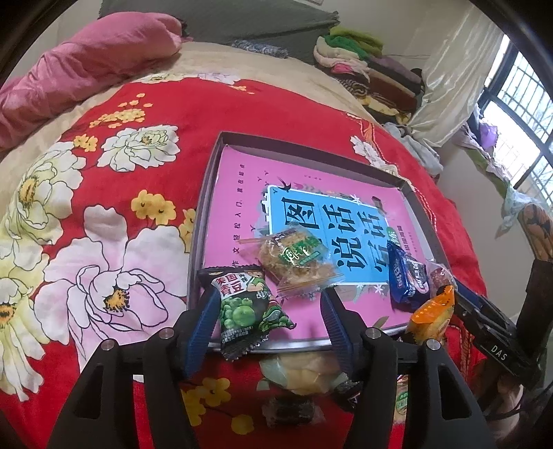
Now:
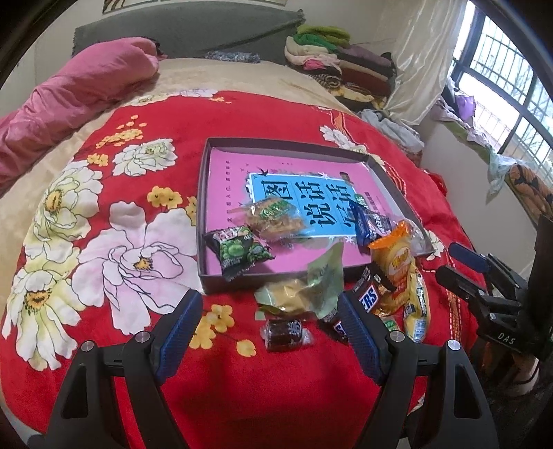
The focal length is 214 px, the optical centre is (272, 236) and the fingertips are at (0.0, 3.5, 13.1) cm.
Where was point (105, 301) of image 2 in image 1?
[71, 340]
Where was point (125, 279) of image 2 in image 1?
[92, 321]
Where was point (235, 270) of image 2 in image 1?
[240, 345]
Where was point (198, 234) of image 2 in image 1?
[192, 269]
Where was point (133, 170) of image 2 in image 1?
[120, 164]
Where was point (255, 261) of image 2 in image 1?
[268, 332]
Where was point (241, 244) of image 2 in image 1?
[252, 306]
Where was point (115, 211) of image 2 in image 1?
[90, 217]
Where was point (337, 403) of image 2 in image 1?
out of view
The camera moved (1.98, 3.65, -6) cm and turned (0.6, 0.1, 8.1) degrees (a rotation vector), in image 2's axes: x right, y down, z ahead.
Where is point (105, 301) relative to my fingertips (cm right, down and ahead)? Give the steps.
In image 1: (71, 340)
Lens distortion: too large to triangulate
Depth ~ 14.4 cm
Right of the camera ~ -15.1 cm
Down from the camera ~ 5.9 cm
Offset = (right, down, depth) - fingertips = (-15.1, 5.9, 14.4) - (0.0, 3.5, 13.1) = (-15.1, 2.4, 1.3) cm
If I closed now, would that point be between the fingertips? no
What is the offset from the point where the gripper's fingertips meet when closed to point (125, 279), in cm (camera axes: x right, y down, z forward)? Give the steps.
In image 1: (92, 321)
Lens distortion: too large to triangulate
Depth ~ 15.6 cm
Right of the camera ~ -13.2 cm
Down from the camera ~ 3.9 cm
Offset = (right, down, depth) - fingertips = (-13.2, 3.9, 15.6) - (0.0, 3.5, 13.1) = (-13.2, 0.4, 2.5) cm
If I closed now, would that point be between the fingertips? no
